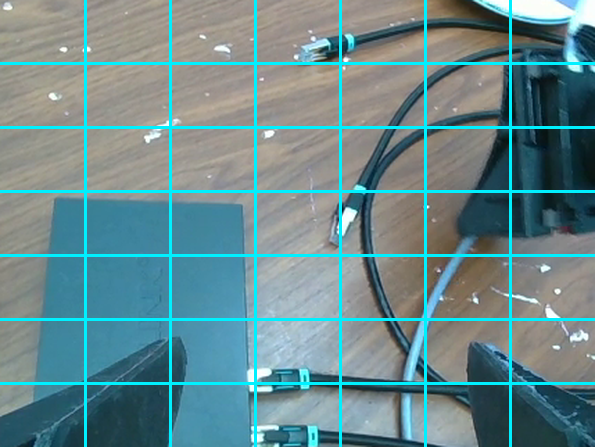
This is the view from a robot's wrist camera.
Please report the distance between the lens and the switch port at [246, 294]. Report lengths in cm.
approximately 29.7 cm
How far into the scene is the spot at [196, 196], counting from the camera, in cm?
approximately 34.6 cm
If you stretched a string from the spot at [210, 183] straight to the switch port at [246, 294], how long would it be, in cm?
approximately 8.7 cm
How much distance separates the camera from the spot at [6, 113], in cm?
approximately 34.7 cm
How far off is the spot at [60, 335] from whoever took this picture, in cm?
approximately 27.0 cm
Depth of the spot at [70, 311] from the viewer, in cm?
approximately 27.6 cm
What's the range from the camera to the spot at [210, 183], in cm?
approximately 35.1 cm
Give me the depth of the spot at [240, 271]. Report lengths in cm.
approximately 30.2 cm
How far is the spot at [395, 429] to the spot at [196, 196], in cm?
approximately 18.5 cm
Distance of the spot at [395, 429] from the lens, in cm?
approximately 30.2 cm
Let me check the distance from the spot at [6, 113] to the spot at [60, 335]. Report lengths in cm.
approximately 15.4 cm
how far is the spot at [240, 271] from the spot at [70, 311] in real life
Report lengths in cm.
approximately 8.7 cm
